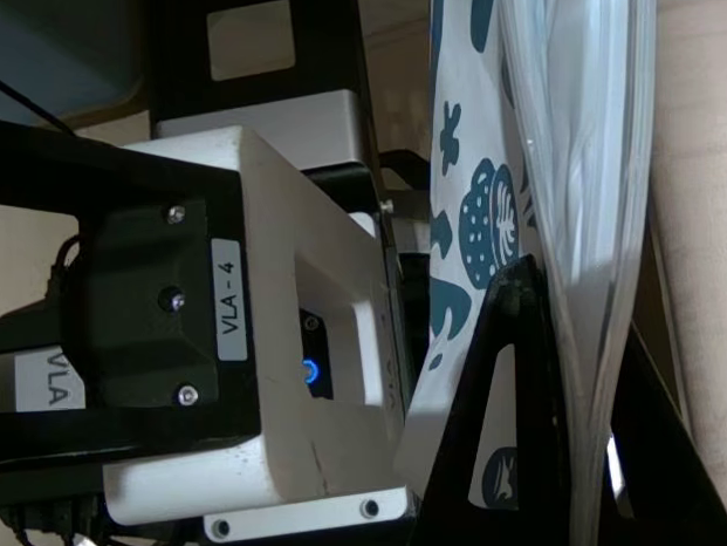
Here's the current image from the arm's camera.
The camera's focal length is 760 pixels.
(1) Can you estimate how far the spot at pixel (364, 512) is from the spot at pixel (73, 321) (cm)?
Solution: 26.1
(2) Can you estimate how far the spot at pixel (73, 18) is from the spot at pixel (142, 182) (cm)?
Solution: 92.4
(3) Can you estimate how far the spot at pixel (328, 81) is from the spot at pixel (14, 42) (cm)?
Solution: 71.2
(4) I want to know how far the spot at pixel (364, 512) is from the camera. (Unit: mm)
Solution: 460
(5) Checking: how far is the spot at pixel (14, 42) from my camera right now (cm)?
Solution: 106.2
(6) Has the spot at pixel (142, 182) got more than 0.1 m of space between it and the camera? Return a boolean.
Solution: true
